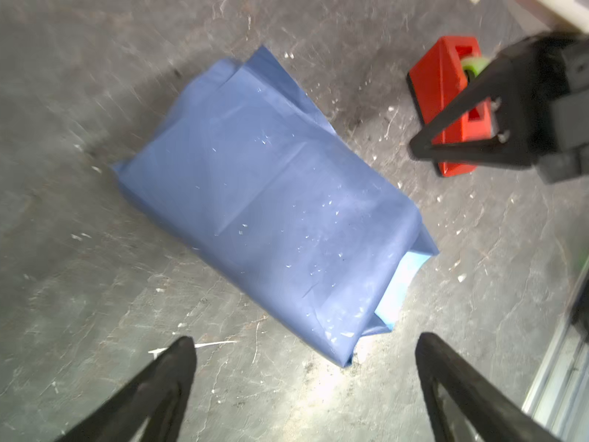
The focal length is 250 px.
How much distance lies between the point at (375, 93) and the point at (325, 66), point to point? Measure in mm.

Approximately 76 millimeters.

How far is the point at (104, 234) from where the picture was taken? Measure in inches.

Approximately 8.9 inches.

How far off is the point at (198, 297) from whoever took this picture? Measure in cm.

Approximately 23.3 centimeters.

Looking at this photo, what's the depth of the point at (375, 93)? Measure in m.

Approximately 0.327 meters.

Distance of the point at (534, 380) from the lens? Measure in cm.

Approximately 30.5 centimeters.

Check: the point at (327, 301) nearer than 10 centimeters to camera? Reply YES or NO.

NO.

